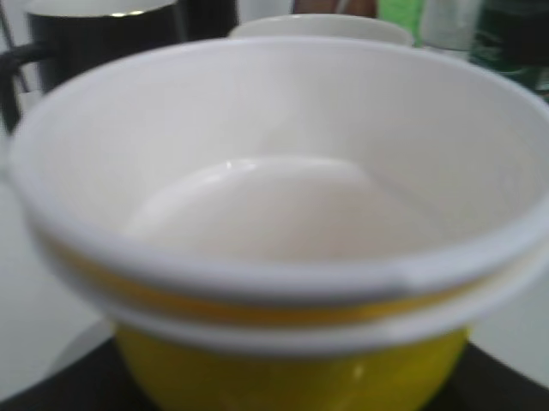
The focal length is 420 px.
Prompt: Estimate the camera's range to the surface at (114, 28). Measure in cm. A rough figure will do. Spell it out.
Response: Twenty-one centimetres.

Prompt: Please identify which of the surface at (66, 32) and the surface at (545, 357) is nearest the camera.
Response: The surface at (545, 357).

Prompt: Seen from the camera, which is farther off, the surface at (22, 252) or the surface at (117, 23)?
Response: The surface at (117, 23).

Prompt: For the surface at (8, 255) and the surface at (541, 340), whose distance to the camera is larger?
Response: The surface at (8, 255).

